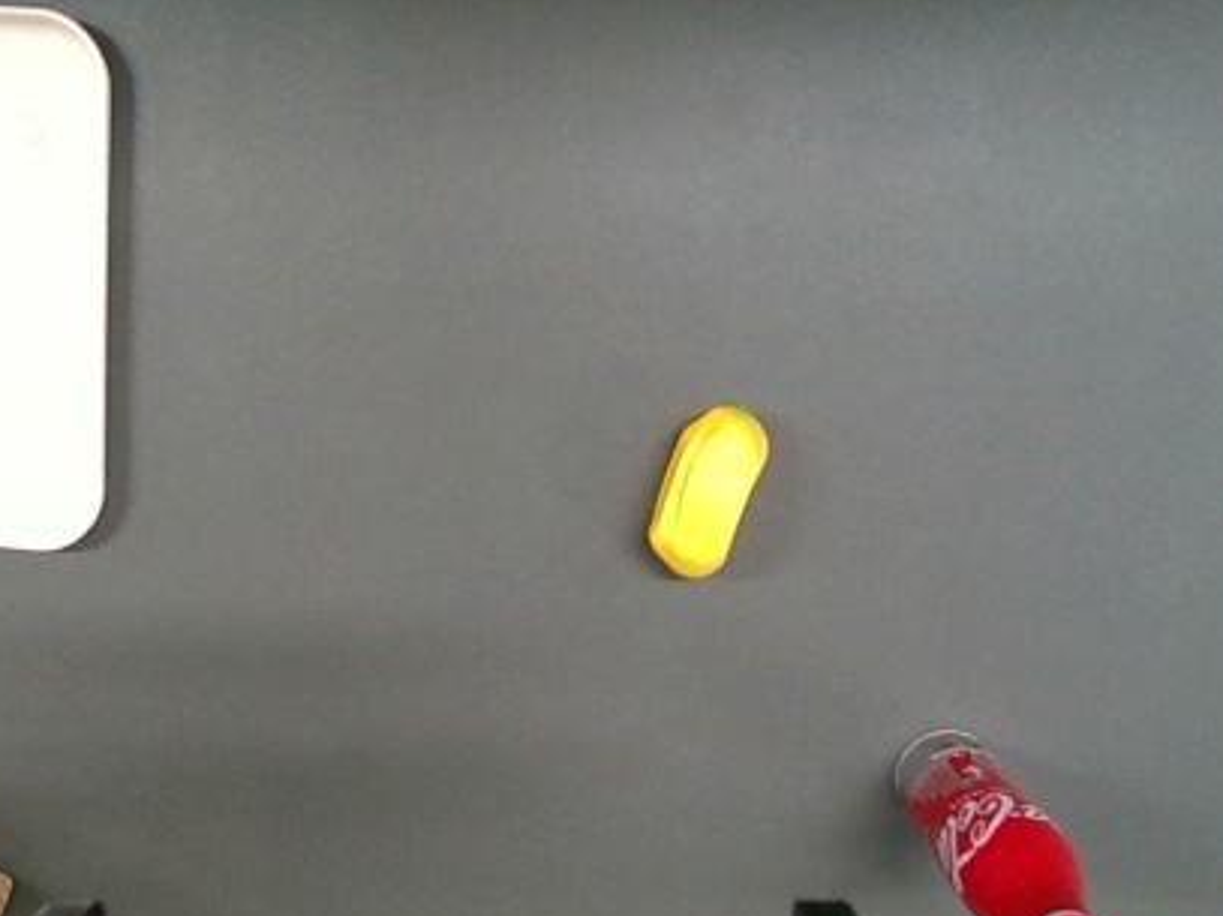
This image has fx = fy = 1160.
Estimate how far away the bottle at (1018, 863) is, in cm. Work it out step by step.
True span ~ 5.1 cm
Endpoints: (971, 909), (1058, 826)
Span in pixels = sqrt((1058 - 971)**2 + (909 - 826)**2) = 120 px
Depth = focal length * true span / span in pixels = 1160 * 5.1 / 120 = 49.3 cm
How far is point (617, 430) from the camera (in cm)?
57.8
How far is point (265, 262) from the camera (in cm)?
57.3
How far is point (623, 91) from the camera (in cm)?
54.9
